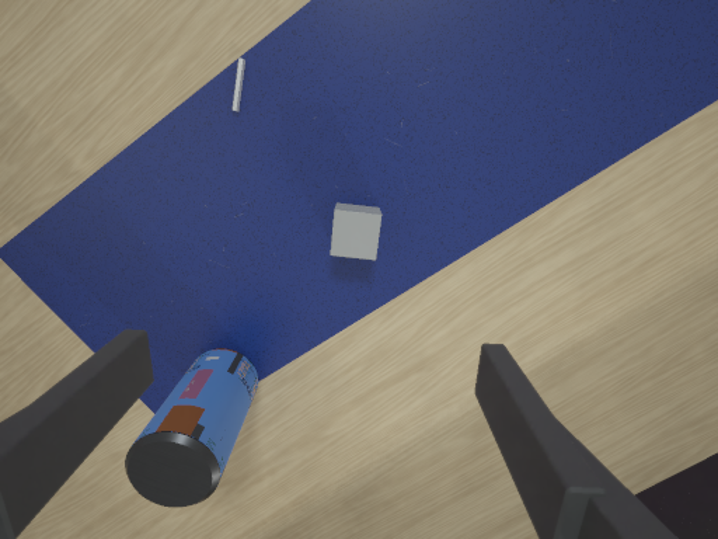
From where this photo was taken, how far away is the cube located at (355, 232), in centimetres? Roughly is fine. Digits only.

31

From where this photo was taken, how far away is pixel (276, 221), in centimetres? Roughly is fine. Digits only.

34

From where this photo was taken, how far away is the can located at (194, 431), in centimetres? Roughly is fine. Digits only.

27

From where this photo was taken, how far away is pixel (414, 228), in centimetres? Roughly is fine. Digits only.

34

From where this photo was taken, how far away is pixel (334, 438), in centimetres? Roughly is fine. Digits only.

41

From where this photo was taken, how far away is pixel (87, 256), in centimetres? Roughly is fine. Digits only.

35

